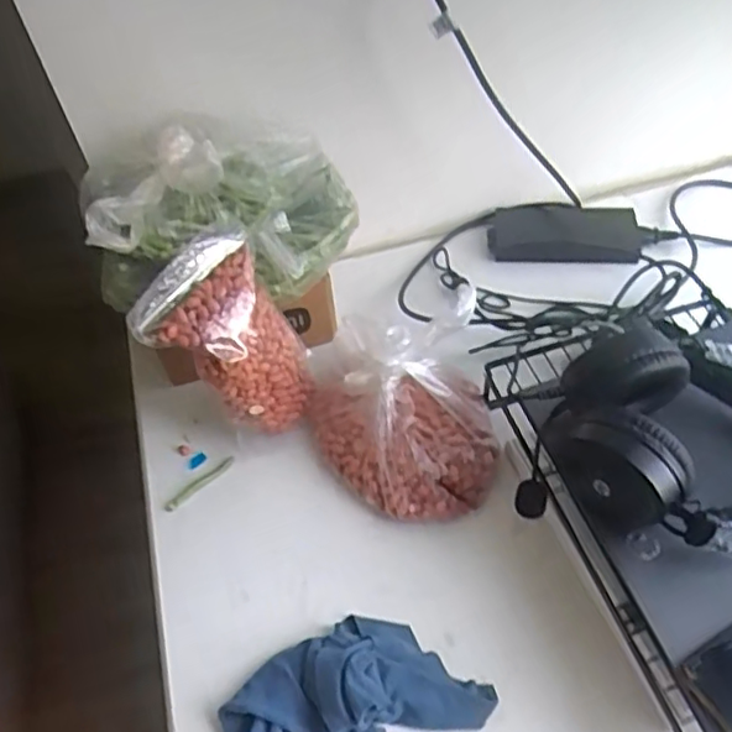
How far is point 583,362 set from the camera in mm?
610

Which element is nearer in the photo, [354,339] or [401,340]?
[401,340]

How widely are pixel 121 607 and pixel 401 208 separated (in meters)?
0.999

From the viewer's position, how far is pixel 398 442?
698 mm

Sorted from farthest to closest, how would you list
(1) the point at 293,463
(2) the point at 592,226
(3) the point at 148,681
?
1. (3) the point at 148,681
2. (2) the point at 592,226
3. (1) the point at 293,463

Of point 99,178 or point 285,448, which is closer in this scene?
point 99,178

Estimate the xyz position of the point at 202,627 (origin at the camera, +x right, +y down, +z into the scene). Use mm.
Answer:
(-154, 246, 667)

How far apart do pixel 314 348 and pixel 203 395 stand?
0.144 meters

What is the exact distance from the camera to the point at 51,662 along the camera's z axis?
1.351m

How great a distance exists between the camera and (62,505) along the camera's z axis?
5.144 ft

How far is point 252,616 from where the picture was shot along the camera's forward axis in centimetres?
67.1

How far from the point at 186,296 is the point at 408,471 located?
27.3 cm

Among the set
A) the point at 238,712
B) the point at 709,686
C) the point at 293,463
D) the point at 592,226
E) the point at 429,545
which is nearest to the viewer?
the point at 709,686

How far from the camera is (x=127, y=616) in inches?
55.73

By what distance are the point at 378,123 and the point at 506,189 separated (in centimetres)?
19.6

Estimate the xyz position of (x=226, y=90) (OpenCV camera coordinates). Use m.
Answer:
(-0.188, -0.372, 0.961)

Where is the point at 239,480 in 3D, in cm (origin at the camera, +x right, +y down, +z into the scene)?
(-13.3, 12.0, 74.7)

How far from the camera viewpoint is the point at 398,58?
0.816m

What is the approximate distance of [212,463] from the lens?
760mm

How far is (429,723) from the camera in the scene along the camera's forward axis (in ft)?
1.915

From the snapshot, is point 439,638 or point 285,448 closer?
point 439,638

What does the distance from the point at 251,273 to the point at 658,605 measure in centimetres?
46.2

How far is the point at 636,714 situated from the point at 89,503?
1278mm
